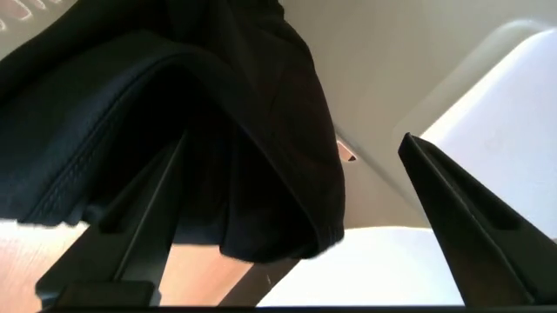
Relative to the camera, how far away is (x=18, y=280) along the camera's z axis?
21.06 inches

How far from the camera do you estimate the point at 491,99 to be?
483 mm

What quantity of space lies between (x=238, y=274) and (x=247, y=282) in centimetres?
3.4

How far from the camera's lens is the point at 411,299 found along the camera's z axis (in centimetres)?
47.0

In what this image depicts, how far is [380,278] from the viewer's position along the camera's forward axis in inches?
20.60

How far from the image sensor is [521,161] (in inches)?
16.69

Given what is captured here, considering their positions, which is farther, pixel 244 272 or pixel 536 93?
pixel 244 272

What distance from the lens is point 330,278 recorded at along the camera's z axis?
60.6cm

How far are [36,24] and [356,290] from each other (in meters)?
0.64

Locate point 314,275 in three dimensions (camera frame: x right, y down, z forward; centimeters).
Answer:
(8.2, 26.6, 63.3)

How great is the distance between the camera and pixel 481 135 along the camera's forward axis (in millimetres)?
477

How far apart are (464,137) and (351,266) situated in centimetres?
32.6

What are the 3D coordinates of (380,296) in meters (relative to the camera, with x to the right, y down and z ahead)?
(0.188, 0.254, 0.513)

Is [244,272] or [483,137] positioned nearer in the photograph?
[483,137]

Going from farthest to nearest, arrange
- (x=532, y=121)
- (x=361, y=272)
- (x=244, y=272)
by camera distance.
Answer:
(x=244, y=272) → (x=361, y=272) → (x=532, y=121)

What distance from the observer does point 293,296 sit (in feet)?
2.14

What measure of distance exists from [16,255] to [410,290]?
698 millimetres

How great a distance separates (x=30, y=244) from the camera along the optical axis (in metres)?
0.49

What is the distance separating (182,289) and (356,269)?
0.43 metres

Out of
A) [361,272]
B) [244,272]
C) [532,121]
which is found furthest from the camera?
[244,272]

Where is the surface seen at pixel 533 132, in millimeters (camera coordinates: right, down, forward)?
(390, -38, 425)

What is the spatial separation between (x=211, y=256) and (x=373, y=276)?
35.5 centimetres

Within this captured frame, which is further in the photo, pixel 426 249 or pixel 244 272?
pixel 244 272
